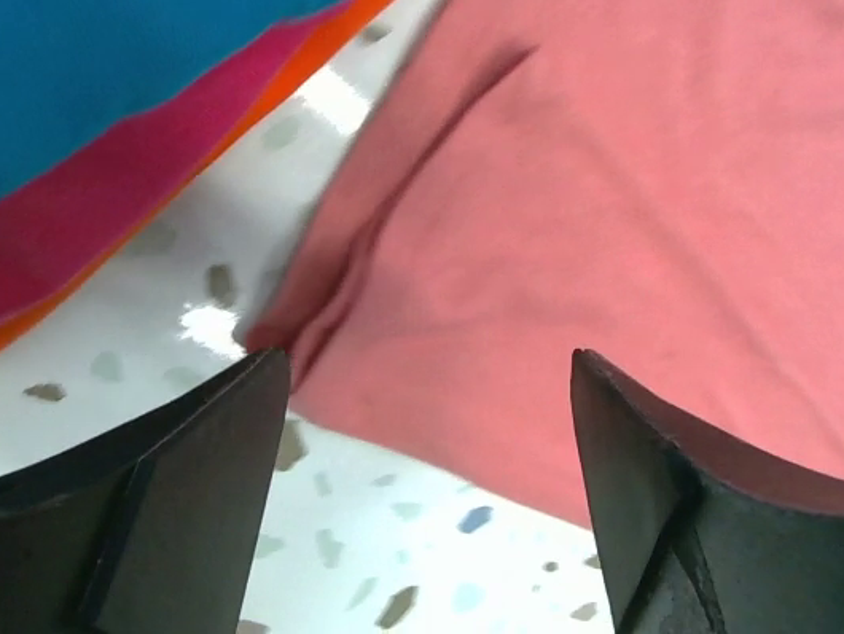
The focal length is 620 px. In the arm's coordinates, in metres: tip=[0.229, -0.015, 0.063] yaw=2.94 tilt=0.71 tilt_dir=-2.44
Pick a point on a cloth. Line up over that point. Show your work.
Cloth: at (664, 147)
Going straight down, the gripper lands at: (350, 288)
Gap right in the image: about 0.130 m
Gap up in the image: about 0.037 m
Image right, in the arm's axes = (cos(yaw), sin(yaw)) = (cos(2.94), sin(2.94)) = (-0.980, 0.200)
Image up, in the arm's axes = (-sin(yaw), cos(yaw)) = (-0.200, -0.980)
Move = gap right * image right + gap up * image up = 0.130 * (-0.980, 0.200) + 0.037 * (-0.200, -0.980) = (-0.135, -0.010) m
New position = tip + move = (0.229, -0.015) + (-0.135, -0.010) = (0.094, -0.025) m
Length of the move = sqrt((-0.135)^2 + (-0.010)^2) = 0.135 m
Lined up before moving (within 0.02 m)? 0.135 >= 0.02, so no
